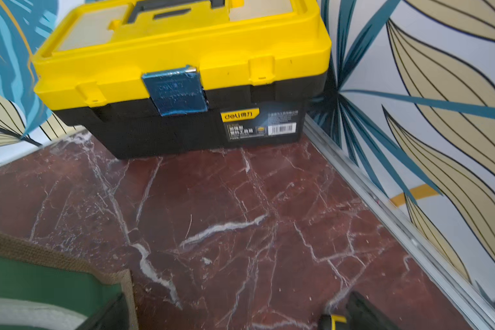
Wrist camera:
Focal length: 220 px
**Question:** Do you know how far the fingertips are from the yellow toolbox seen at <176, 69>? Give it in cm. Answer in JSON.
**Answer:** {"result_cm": 24}

